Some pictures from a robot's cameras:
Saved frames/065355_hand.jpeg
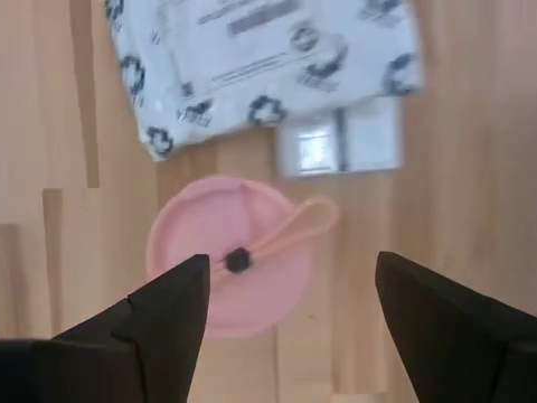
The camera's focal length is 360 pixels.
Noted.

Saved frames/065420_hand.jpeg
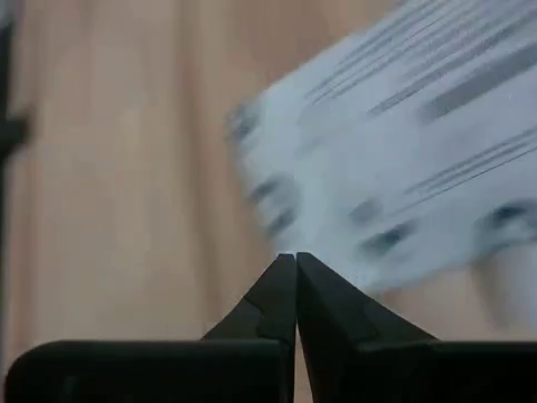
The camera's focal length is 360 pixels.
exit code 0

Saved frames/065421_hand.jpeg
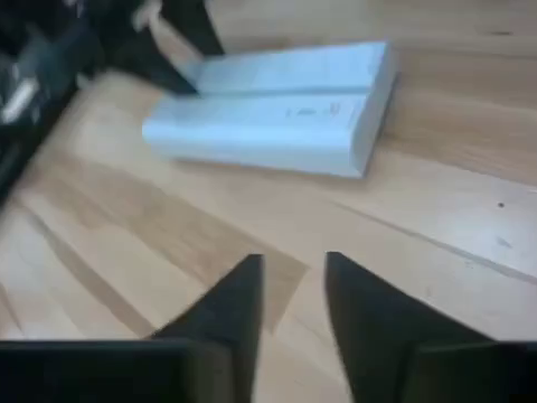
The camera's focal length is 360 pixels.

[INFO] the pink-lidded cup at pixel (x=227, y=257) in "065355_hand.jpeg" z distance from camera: 18.7 centimeters
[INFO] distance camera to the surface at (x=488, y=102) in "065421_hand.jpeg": 21.3 centimeters
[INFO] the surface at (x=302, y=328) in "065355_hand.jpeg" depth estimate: 28.9 centimeters
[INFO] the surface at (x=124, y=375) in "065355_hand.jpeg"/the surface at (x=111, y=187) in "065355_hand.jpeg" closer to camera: the surface at (x=124, y=375) in "065355_hand.jpeg"
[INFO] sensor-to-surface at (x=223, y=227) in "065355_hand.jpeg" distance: 19.1 centimeters
